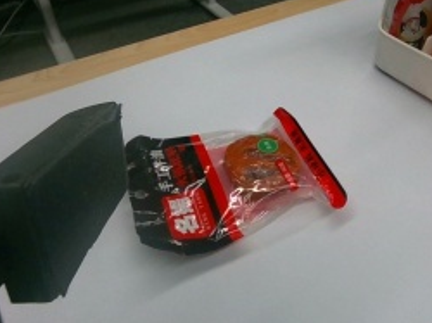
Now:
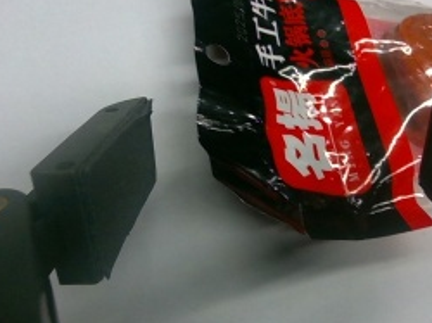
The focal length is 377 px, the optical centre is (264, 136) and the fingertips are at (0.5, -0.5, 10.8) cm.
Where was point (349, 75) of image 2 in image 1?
[203, 182]
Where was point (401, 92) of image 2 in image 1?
[227, 183]
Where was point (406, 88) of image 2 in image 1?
[229, 181]
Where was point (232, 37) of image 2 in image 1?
[146, 183]
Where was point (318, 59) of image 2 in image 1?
[189, 180]
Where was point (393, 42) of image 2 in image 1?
[222, 161]
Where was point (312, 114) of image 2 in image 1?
[188, 206]
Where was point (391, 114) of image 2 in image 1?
[223, 195]
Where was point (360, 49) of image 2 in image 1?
[207, 169]
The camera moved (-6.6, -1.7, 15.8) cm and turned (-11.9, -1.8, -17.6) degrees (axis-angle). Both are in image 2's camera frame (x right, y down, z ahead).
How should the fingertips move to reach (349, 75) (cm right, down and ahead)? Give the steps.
Match in image 1: (203, 182)
Lens distortion: small
With the camera's turn undone = (203, 182) rotated by (11.9, 1.8, 17.6) degrees = (216, 86)
Disparity in x = 216 - 349 = -133 px
Pixels from centre = 216 - 264 = -48 px
Depth = (focal length · move right - pixels from centre · move ahead) / disparity = (377 · (-6.6) - (-48) · 15.8) / (-133) = (-2488.2 - (-758.4)) / (-133) = -1729.8 / (-133) = 13.0 cm
Right of the camera = (x - centre x) · depth / focal length = (349 - 264) · 13.0 / 377 = 2.9 cm
Down from the camera = (y - centre y) · depth / focal length = (75 - 136) · 13.0 / 377 = -2.1 cm
From the fingertips = (right, down, depth) - fingertips = (2.9, -2.1, 13.0) - (0.5, -0.5, 10.8) = (2.4, -1.6, 2.2) cm
Between the fingers? no
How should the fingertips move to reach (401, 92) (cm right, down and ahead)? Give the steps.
Match in image 1: (227, 183)
Lens distortion: small
With the camera's turn undone = (227, 183) rotated by (11.9, 1.8, 17.6) degrees = (238, 94)
Disparity in x = 238 - 401 = -163 px
Pixels from centre = 238 - 264 = -26 px
Depth = (focal length · move right - pixels from centre · move ahead) / disparity = (377 · (-6.6) - (-26) · 15.8) / (-163) = (-2488.2 - (-410.8)) / (-163) = -2077.4 / (-163) = 12.7 cm
Right of the camera = (x - centre x) · depth / focal length = (401 - 264) · 12.7 / 377 = 4.6 cm
Down from the camera = (y - centre y) · depth / focal length = (92 - 136) · 12.7 / 377 = -1.5 cm
From the fingertips = (right, down, depth) - fingertips = (4.6, -1.5, 12.7) - (0.5, -0.5, 10.8) = (4.1, -1.0, 1.9) cm
Between the fingers? no
